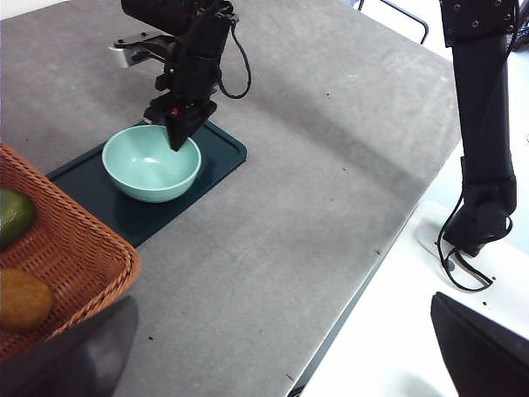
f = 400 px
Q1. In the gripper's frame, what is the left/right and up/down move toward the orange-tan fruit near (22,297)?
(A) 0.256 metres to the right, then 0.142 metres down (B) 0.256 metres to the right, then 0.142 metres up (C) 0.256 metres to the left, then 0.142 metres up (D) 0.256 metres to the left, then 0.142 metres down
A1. D

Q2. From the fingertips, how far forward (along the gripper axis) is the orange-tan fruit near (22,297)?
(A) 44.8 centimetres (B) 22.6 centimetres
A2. B

